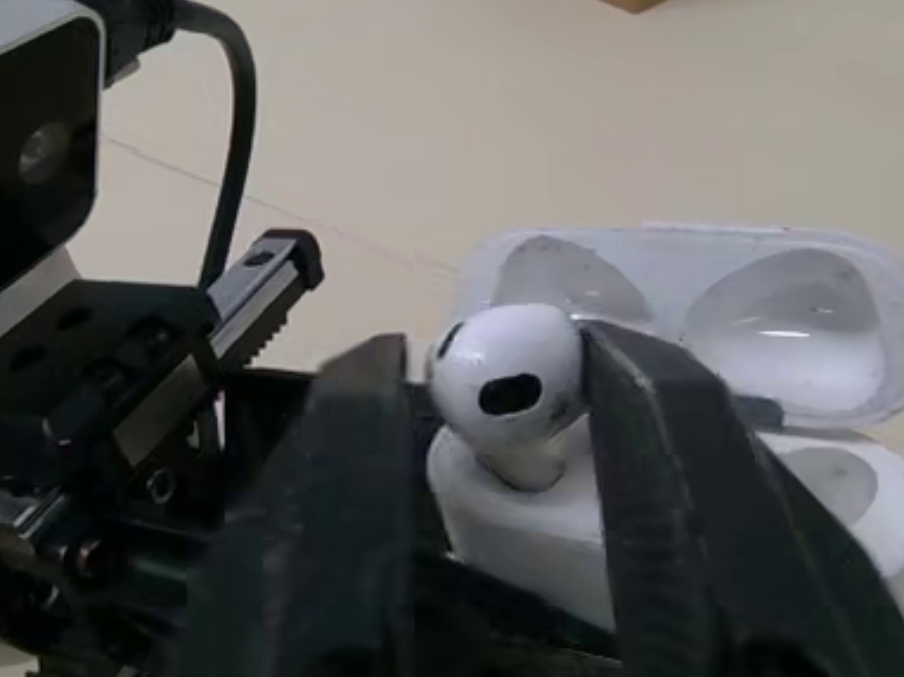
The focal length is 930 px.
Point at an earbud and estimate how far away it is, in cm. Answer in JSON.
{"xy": [505, 370], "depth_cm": 9.2}
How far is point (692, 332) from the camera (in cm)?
11.0
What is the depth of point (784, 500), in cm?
6.7
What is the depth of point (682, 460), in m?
0.070
